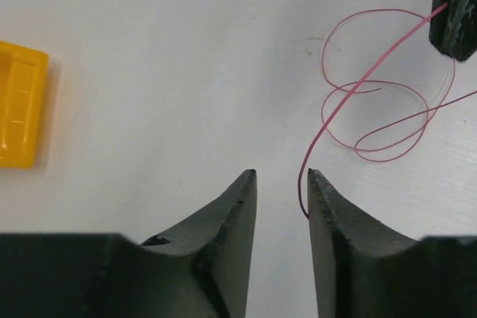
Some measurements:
To line the gripper up with the yellow bin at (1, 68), it needs to move 31.6 centimeters left.
The approach-axis offset between the TCP and the yellow bin is 21.3 centimeters.
